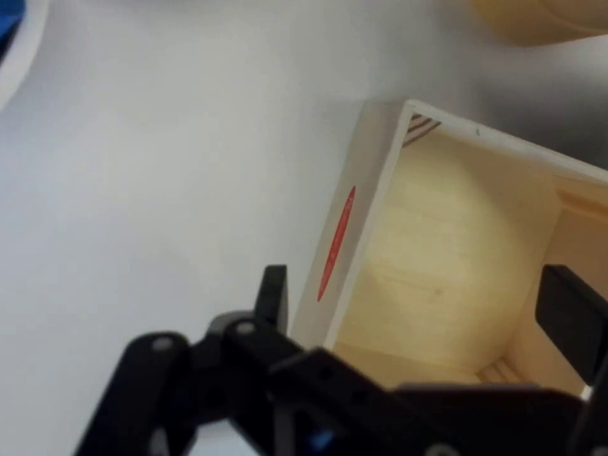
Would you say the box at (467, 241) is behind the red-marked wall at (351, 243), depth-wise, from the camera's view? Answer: yes
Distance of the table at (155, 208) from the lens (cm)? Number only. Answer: 22.7
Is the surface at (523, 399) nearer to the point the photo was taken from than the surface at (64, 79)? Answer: yes
